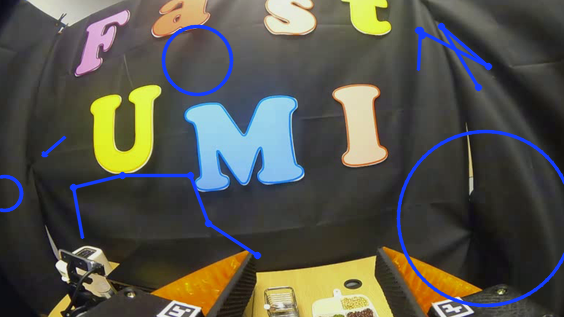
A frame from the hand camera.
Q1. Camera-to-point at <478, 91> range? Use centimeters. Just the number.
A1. 49.2

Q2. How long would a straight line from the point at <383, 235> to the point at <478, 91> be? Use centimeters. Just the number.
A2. 63.9

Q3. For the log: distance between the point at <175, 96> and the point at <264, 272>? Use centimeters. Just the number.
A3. 71.3

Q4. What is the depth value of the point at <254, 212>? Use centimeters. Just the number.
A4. 70.5

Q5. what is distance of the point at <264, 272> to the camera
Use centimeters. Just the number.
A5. 69.5

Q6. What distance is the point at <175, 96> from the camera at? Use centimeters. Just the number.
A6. 67.7

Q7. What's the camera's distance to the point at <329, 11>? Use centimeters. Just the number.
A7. 69.3

